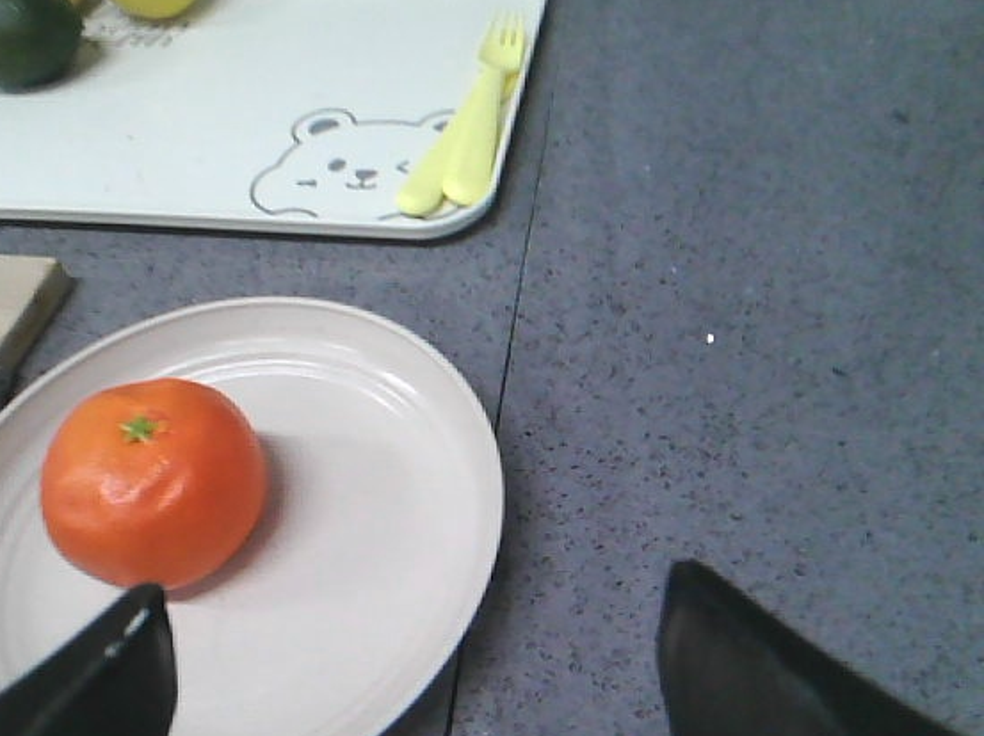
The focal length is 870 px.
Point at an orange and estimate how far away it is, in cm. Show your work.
Pixel: (155, 473)
Edge pixels: (41, 482), (266, 482)
Size in the image = 266 - 41 = 225 px
Real size ~ 7.0 cm
Distance from the camera = focal length * real size / size in the image = 870 * 7.0 / 225 = 27.1 cm
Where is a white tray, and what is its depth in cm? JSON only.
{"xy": [178, 121], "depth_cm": 49.5}
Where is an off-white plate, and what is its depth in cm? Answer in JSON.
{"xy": [314, 640], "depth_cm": 28.3}
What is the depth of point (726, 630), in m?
0.094
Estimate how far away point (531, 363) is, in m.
0.351
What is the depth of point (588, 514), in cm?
30.3
